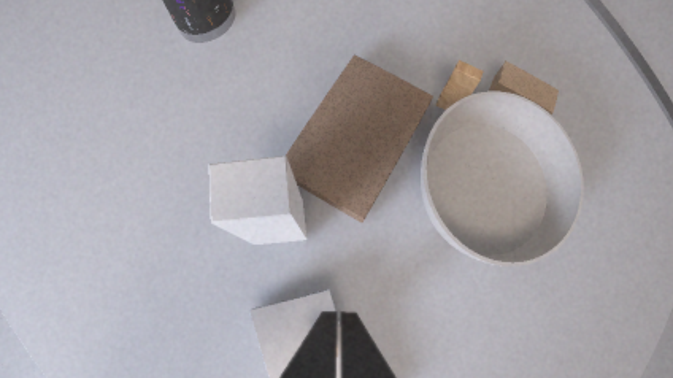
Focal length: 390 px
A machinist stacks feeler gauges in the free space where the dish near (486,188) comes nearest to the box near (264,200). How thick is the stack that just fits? 9.3 cm.
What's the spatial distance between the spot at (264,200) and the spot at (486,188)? 21.4 cm.
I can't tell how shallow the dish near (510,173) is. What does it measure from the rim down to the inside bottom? 4.5 cm.
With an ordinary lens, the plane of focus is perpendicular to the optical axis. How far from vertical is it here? 77 degrees.
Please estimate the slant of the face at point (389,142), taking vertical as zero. 90 degrees.
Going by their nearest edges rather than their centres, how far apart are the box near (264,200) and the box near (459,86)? 15.3 cm.
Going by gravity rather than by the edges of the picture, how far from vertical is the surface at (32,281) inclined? 90 degrees.
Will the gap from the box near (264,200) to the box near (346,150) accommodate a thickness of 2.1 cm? No.
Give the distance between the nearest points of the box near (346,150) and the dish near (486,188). 1.6 cm.
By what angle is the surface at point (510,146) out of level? 0 degrees.
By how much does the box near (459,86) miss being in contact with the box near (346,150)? 0.6 cm.
